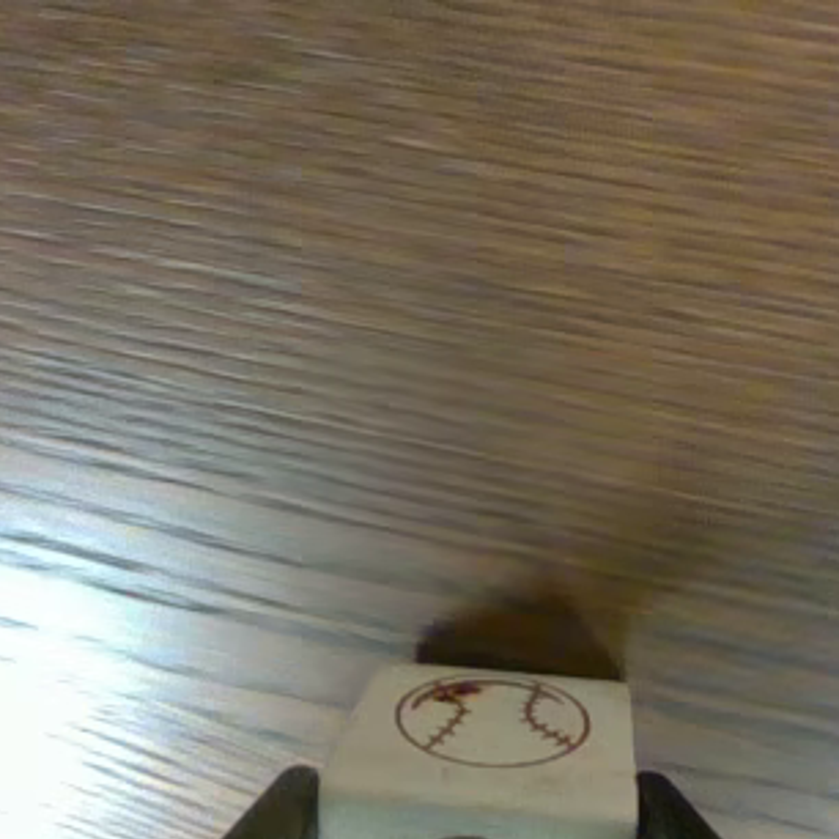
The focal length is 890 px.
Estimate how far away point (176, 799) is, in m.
0.13
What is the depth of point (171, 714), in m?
0.13
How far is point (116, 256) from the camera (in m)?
0.11
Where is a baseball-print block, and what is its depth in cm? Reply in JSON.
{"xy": [481, 771], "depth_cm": 8.8}
